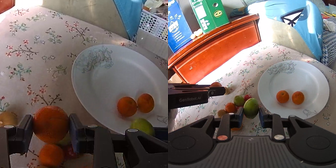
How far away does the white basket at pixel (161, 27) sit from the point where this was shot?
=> 1191 mm.
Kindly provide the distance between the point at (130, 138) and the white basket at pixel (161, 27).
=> About 1291 mm.
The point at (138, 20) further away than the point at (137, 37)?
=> No.
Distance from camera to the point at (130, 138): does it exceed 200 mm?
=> No.
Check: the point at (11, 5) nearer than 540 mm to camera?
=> Yes.
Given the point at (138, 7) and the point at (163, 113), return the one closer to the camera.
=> Should be the point at (163, 113).
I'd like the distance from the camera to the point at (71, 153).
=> 215 mm or so.
